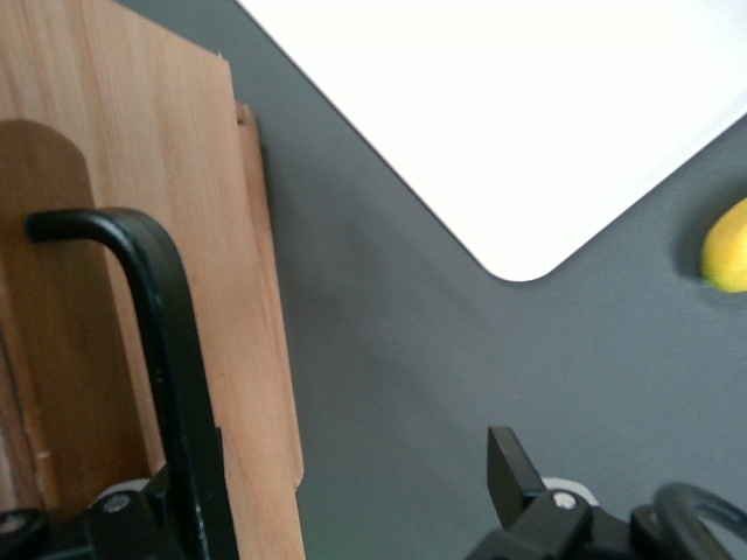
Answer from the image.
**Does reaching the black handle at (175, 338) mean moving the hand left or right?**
Left

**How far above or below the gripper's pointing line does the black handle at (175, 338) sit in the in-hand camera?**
45 mm up

